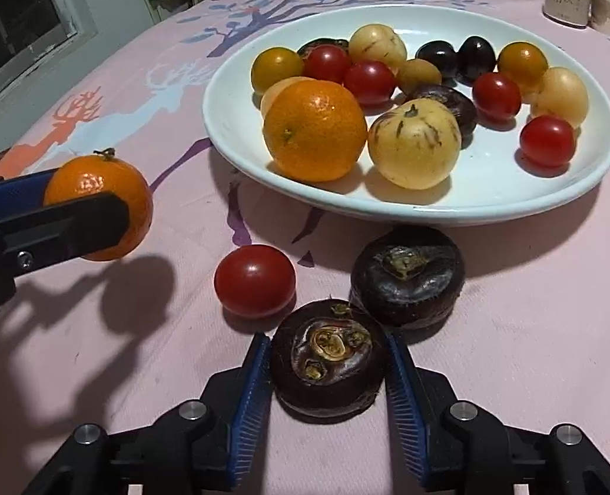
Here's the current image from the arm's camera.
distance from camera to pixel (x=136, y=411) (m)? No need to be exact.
Close to 0.13 meters.
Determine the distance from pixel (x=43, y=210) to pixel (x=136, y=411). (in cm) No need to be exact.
9 centimeters
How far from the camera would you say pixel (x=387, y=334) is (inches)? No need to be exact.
Roughly 5 inches from the viewpoint.
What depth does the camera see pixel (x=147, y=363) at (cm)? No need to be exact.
I'd estimate 14 centimeters.
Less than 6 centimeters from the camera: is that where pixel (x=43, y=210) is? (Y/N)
N.
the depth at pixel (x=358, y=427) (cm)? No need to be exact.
Estimated at 11 centimeters.
